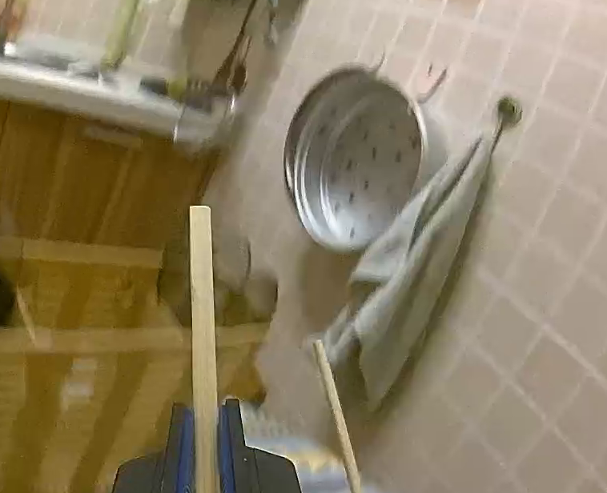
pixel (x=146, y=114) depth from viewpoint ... 1.013 metres
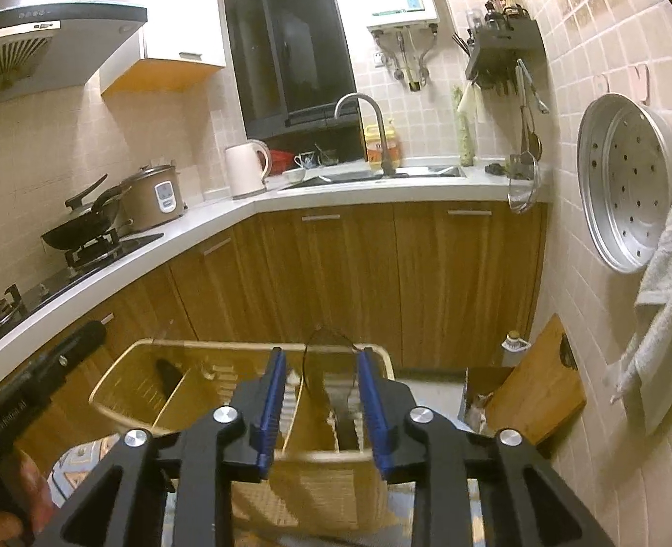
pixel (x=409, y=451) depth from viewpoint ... 0.067 metres
